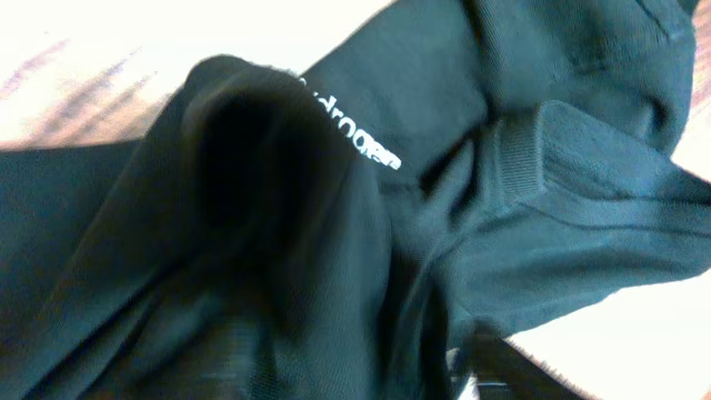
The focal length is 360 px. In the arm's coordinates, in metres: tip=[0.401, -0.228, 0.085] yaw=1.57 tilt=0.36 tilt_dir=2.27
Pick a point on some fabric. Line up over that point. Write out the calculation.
Fabric: at (242, 261)
Going straight down, the gripper lands at: (337, 295)
Error right in the image ≈ -0.028 m
Error up in the image ≈ 0.003 m
Image right, in the arm's axes = (cos(yaw), sin(yaw)) = (cos(1.57), sin(1.57)) = (0.001, 1.000)
Image up, in the arm's axes = (-sin(yaw), cos(yaw)) = (-1.000, 0.001)
Move = error right · image right + error up · image up = -0.028 · (0.001, 1.000) + 0.003 · (-1.000, 0.001) = (-0.003, -0.028) m
Goal = tip + move = (0.401, -0.228) + (-0.003, -0.028) = (0.398, -0.256) m
Distance to move = √((-0.003)² + (-0.028)²) = 0.028 m
Lined up to begin with (within 0.02 m)? 0.028 ≥ 0.02, so no
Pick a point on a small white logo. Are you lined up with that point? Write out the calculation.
Small white logo: at (371, 149)
Going straight down, the gripper lands at: (337, 295)
Error right in the image ≈ 0.026 m
Error up in the image ≈ 0.041 m
Image right, in the arm's axes = (cos(yaw), sin(yaw)) = (cos(1.57), sin(1.57)) = (0.001, 1.000)
Image up, in the arm's axes = (-sin(yaw), cos(yaw)) = (-1.000, 0.001)
Move = error right · image right + error up · image up = 0.026 · (0.001, 1.000) + 0.041 · (-1.000, 0.001) = (-0.041, 0.026) m
Goal = tip + move = (0.401, -0.228) + (-0.041, 0.026) = (0.360, -0.202) m
Distance to move = √((-0.041)² + 0.026²) = 0.049 m
Lined up (within 0.02 m)? 0.049 ≥ 0.02, so no
